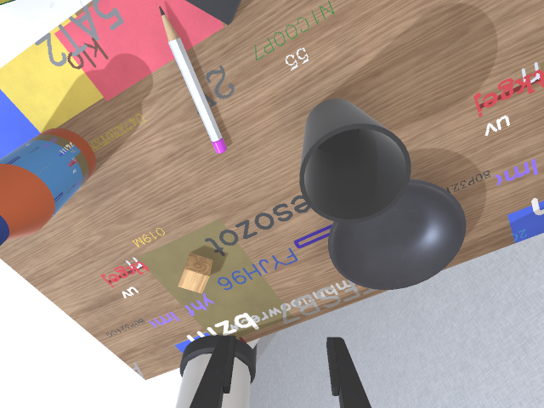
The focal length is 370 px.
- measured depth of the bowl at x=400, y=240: 13.8 inches.
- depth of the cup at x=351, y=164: 11.1 inches.
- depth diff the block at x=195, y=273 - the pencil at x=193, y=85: 2.9 inches.
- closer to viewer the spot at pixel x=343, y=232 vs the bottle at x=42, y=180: The bottle at x=42, y=180.
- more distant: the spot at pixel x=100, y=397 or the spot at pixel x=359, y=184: The spot at pixel x=100, y=397.
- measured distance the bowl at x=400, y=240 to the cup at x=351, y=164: 4.4 inches.
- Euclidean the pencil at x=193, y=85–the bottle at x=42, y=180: 4.8 inches.
